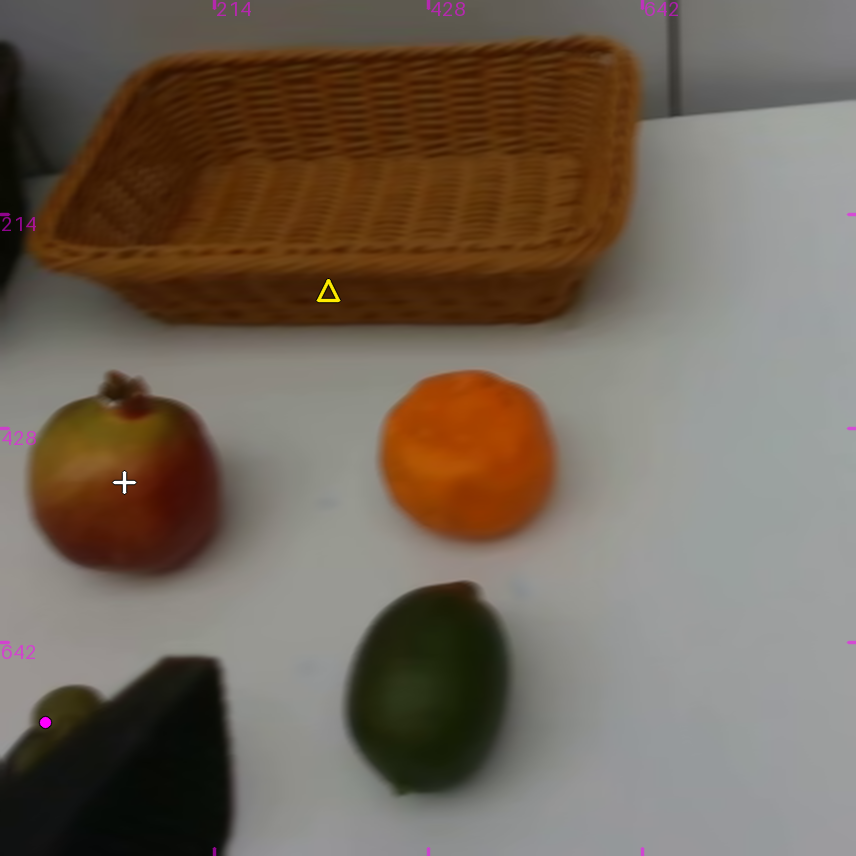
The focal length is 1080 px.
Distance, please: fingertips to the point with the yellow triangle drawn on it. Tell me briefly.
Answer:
Distance is 0.438m.
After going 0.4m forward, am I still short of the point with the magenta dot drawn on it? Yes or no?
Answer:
no
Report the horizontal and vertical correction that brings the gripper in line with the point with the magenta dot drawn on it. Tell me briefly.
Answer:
Move 0.167m left and 0.154m down.
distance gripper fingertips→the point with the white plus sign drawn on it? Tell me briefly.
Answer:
Distance is 0.346m.
